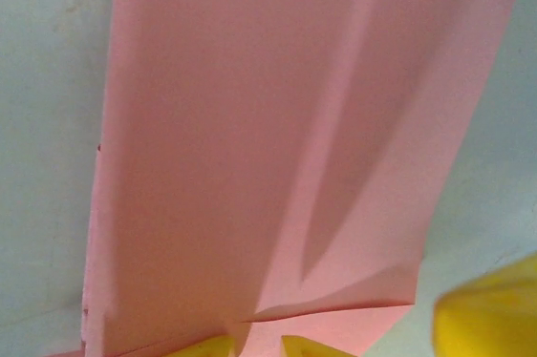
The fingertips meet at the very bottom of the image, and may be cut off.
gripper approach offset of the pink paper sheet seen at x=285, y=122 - 16 mm
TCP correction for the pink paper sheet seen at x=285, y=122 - 6 mm to the right and 54 mm up
